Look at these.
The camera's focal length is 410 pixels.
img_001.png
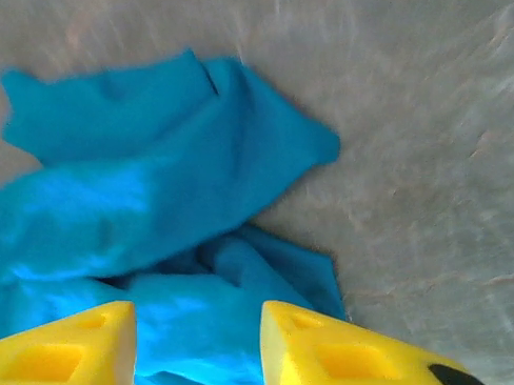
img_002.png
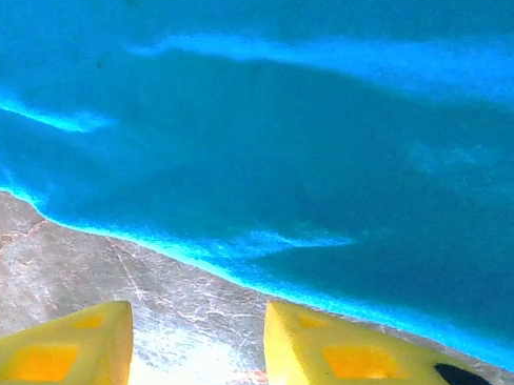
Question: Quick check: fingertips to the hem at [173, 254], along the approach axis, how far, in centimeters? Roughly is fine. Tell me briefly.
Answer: 4cm ahead.

